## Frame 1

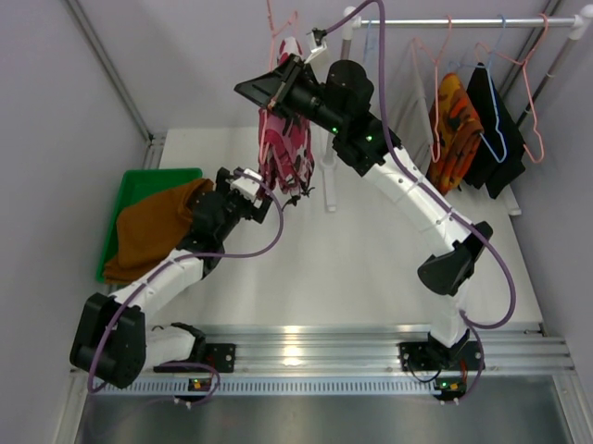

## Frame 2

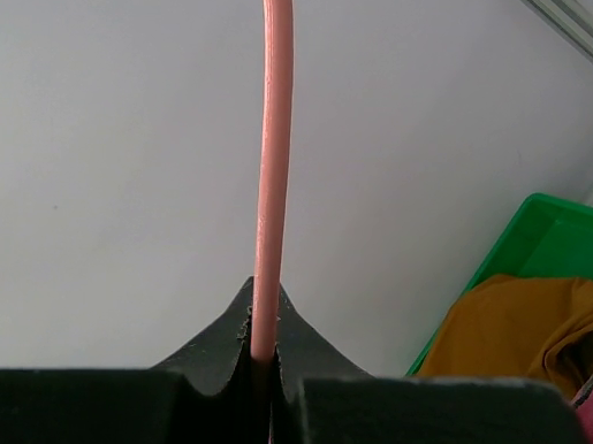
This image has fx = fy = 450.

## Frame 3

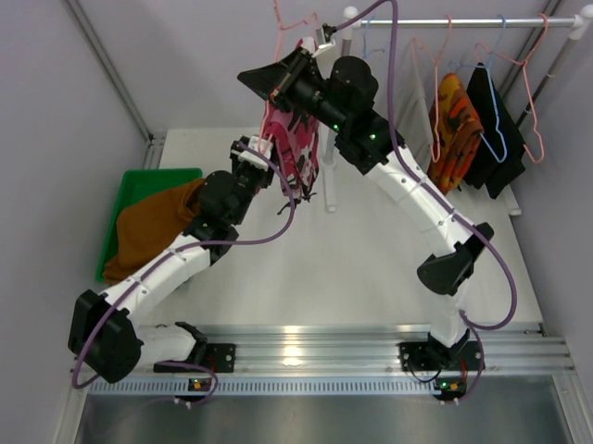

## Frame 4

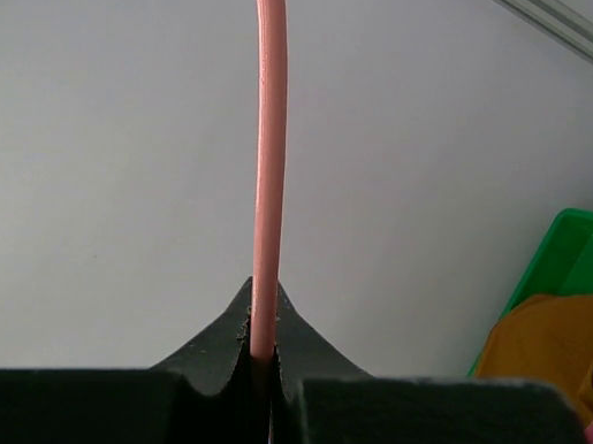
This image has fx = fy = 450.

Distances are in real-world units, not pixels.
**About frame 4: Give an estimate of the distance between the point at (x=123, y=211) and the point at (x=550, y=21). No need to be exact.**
64 centimeters

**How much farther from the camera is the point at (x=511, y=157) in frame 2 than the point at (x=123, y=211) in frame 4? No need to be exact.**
9 centimeters

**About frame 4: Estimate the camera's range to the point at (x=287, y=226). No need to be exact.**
64 centimeters

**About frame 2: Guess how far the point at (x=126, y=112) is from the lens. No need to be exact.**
55 centimeters

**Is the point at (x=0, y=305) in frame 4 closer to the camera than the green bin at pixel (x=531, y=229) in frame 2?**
Yes

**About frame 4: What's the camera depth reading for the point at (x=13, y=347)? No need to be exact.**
61 centimeters

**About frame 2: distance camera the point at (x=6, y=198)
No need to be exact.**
55 centimeters

